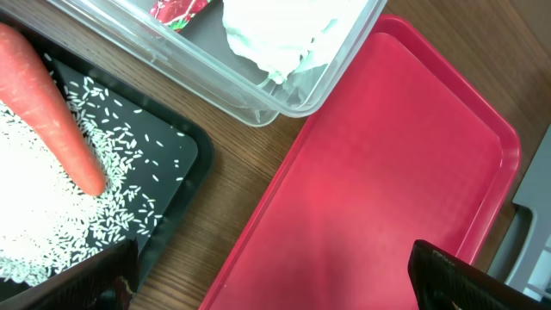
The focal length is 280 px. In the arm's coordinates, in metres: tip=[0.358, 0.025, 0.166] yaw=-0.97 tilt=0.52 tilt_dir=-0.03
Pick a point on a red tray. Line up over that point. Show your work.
Red tray: at (397, 172)
Where the gripper would land: (214, 183)
Error right in the image ≈ 0.210 m
Error up in the image ≈ 0.004 m
Image right, in the arm's axes = (cos(yaw), sin(yaw)) = (cos(-0.97), sin(-0.97)) = (0.565, -0.825)
Image up, in the arm's axes = (-sin(yaw), cos(yaw)) = (0.825, 0.565)
Move = error right × image right + error up × image up = 0.210 × (0.565, -0.825) + 0.004 × (0.825, 0.565) = (0.122, -0.171) m
Target = tip + move = (0.358, 0.025) + (0.122, -0.171) = (0.480, -0.146) m
Length of the move = √(0.122² + (-0.171)²) = 0.210 m
Already lined up (within 0.02 m)? 0.210 ≥ 0.02, so no
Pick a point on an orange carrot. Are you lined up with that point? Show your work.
Orange carrot: at (31, 96)
Where the gripper would land: (214, 183)
Error right in the image ≈ -0.126 m
Error up in the image ≈ 0.068 m
Image right, in the arm's axes = (cos(yaw), sin(yaw)) = (cos(-0.97), sin(-0.97)) = (0.565, -0.825)
Image up, in the arm's axes = (-sin(yaw), cos(yaw)) = (0.825, 0.565)
Move = error right × image right + error up × image up = -0.126 × (0.565, -0.825) + 0.068 × (0.825, 0.565) = (-0.015, 0.142) m
Target = tip + move = (0.358, 0.025) + (-0.015, 0.142) = (0.343, 0.167) m
Length of the move = √((-0.015)² + 0.142²) = 0.143 m
Lined up (within 0.02 m)? 0.143 ≥ 0.02, so no
